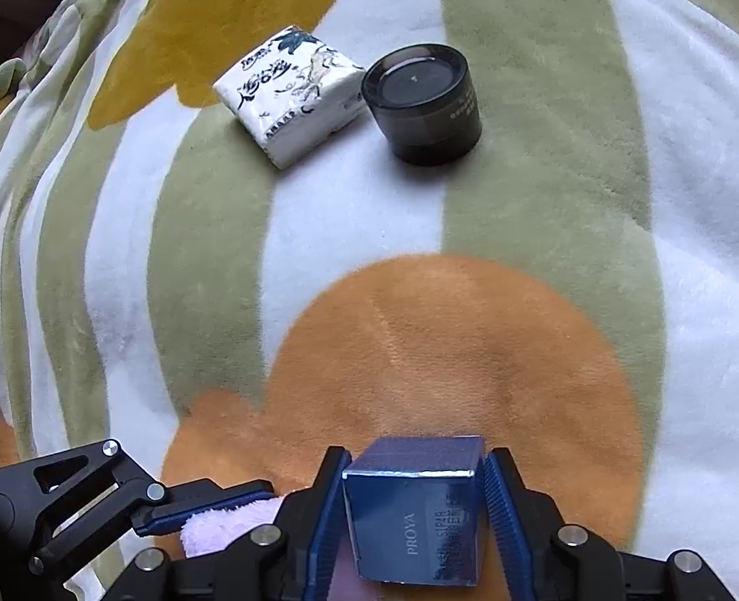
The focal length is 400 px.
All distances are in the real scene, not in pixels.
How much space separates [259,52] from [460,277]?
13.7cm

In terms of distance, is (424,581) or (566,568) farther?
(424,581)

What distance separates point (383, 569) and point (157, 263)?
0.164 m

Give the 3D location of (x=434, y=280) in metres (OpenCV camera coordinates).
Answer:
(0.020, -0.006, 0.125)

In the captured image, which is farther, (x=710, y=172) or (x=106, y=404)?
(x=106, y=404)

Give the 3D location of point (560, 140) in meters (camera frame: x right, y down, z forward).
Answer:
(0.063, -0.058, 0.119)

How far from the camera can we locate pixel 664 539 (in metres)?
0.085

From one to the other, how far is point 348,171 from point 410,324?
6.2 cm

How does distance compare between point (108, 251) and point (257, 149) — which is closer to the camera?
point (257, 149)

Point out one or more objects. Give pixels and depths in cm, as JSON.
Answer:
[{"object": "small dark blue box", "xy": [418, 517], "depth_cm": 9.0}, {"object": "towel", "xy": [220, 524], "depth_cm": 11.5}, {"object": "soft plush blanket", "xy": [707, 241], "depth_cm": 9.9}]

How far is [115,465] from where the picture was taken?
0.128m

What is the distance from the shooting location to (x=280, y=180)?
6.00 inches

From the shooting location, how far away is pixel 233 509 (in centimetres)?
11.8

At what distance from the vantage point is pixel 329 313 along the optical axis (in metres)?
0.137

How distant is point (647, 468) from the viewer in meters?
0.094

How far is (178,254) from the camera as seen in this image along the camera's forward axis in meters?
0.167

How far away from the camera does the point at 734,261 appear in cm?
9.4

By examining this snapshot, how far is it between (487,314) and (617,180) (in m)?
0.066
